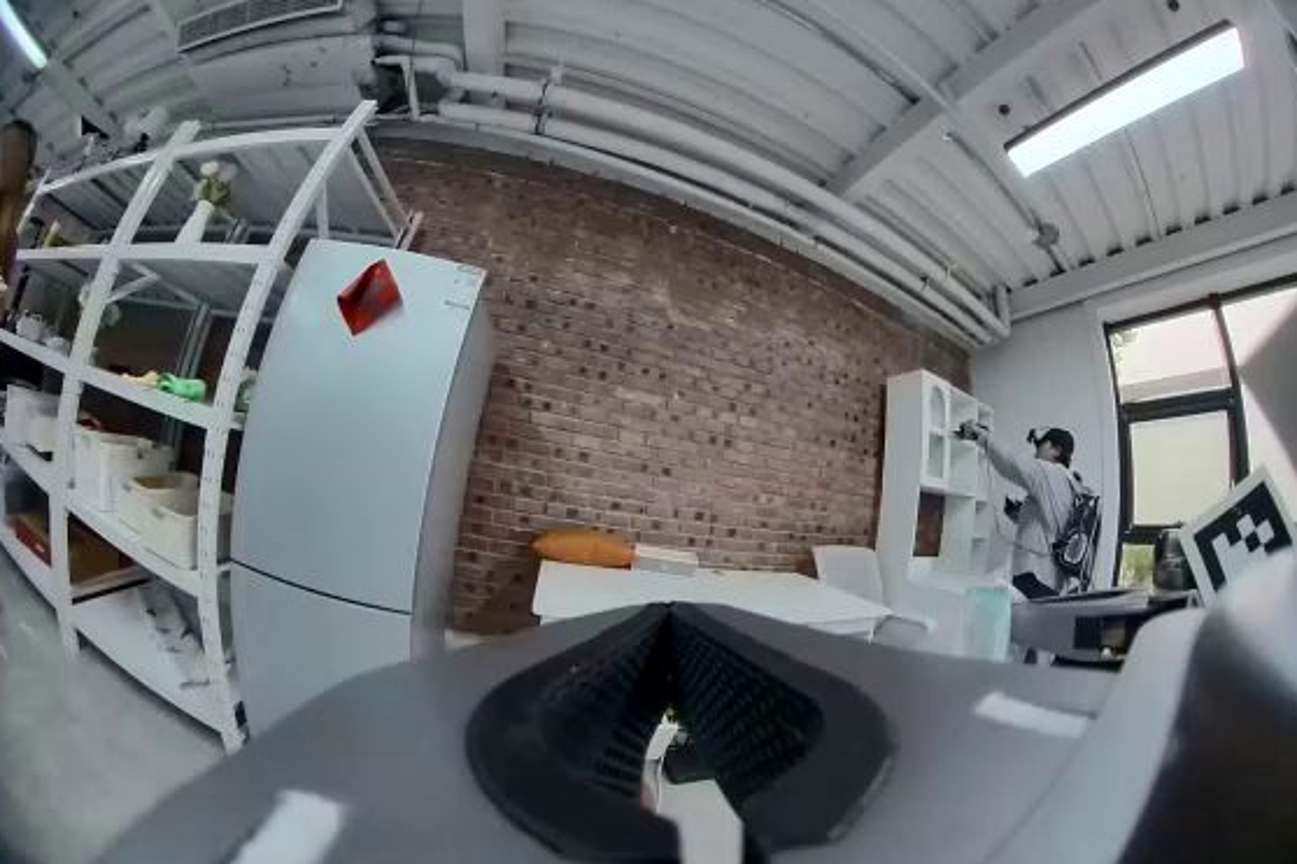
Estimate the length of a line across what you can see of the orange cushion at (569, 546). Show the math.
Physical span: about 35.4 cm
Endpoints: (534, 543), (632, 552)
Apparent span = sqrt((632 - 534)^2 + (552 - 543)^2) = 98 px
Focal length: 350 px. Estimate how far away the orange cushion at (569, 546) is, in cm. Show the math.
Distance from the camera = focal length * physical span / apparent span = 350 * 35.4 / 98 = 126.4 cm
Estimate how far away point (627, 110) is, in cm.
118.0
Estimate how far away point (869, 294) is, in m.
2.215
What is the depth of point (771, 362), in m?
1.814
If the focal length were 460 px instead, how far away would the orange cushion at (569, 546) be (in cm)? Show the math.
Distance from the camera = focal length * physical span / apparent span = 460 * 35.4 / 98 = 166.2 cm
